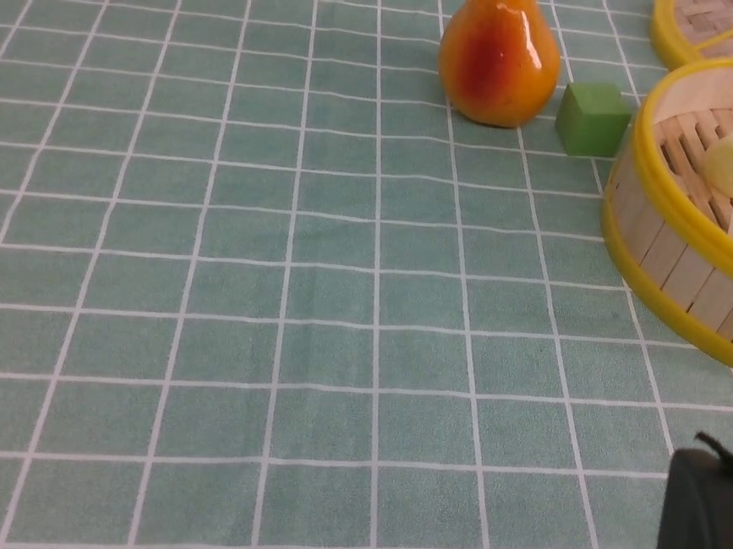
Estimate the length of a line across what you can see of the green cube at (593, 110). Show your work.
True span ≈ 4.8 cm
Edge pixels: (592, 155), (594, 82)
Span in the image = √((594 - 592)² + (155 - 82)²) = 73 px
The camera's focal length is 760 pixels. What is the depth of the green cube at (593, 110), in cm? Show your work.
Distance = focal length × true span / span in the image = 760 × 4.8 / 73 = 50.0 cm
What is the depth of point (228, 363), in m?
0.368
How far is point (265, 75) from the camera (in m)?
0.522
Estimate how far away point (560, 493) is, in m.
0.348
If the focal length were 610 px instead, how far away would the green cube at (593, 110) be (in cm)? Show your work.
Distance = focal length × true span / span in the image = 610 × 4.8 / 73 = 40.1 cm
